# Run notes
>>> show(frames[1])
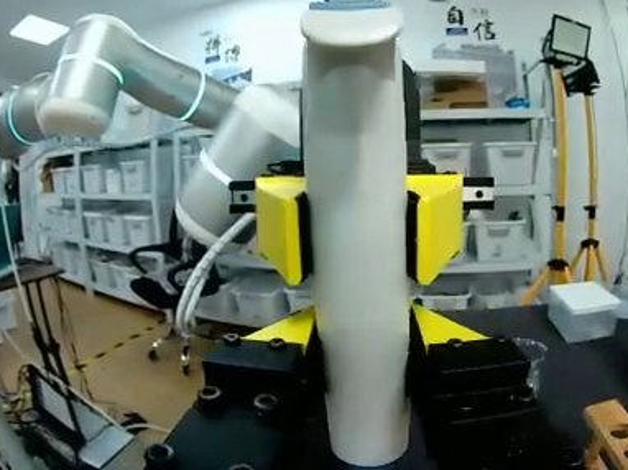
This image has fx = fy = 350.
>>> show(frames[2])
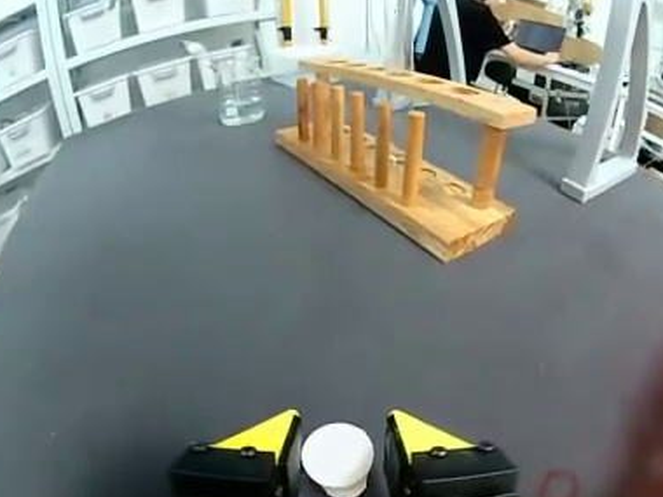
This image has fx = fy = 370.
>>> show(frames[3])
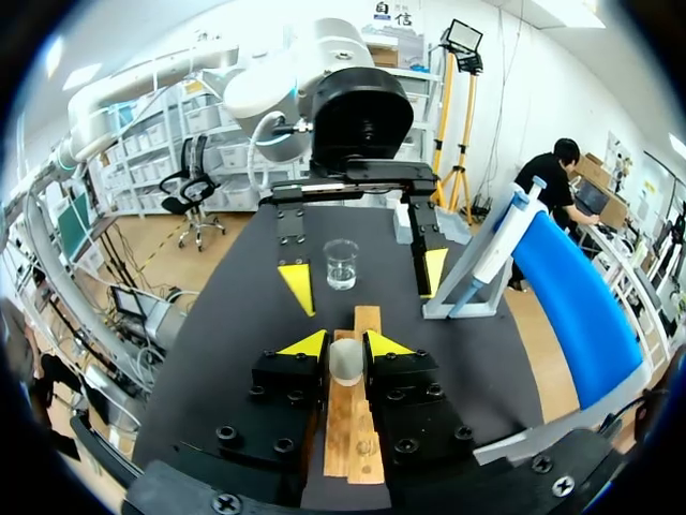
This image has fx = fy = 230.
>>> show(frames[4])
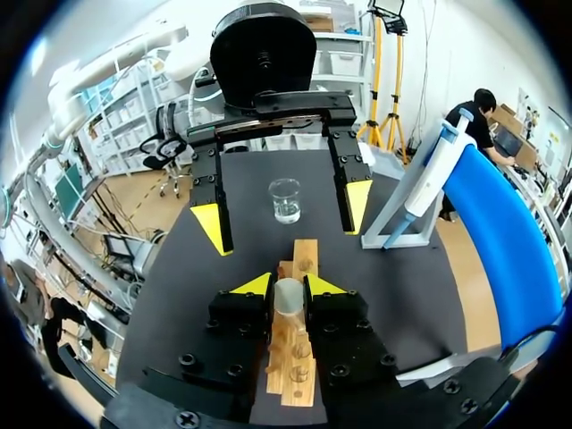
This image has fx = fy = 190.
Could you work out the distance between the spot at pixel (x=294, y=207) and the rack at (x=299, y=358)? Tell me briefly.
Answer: roughly 1.0 feet
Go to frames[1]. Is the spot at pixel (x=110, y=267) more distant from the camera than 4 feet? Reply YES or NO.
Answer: YES.
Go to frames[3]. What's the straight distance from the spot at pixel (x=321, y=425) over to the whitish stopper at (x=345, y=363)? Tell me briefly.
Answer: Best guess: 0.8 feet.
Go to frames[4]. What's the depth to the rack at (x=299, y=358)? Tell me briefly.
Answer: 0.5 feet, roughly.
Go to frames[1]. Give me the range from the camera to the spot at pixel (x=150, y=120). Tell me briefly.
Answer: 7.3 feet.
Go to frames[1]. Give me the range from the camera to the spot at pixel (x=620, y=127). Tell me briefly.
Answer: Somewhere near 5.4 feet.
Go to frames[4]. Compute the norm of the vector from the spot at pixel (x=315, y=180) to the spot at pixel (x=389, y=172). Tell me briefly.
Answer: 0.7 feet or so.
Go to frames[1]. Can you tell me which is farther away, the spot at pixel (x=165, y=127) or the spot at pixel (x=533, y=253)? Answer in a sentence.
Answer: I'd go with the spot at pixel (x=165, y=127).
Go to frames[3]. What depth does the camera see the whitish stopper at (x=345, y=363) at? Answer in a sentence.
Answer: That's 0.3 feet.
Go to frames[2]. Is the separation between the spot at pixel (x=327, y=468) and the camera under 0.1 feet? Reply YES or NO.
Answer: NO.
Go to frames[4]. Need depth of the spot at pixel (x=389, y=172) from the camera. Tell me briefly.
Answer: Roughly 1.6 feet from the viewpoint.
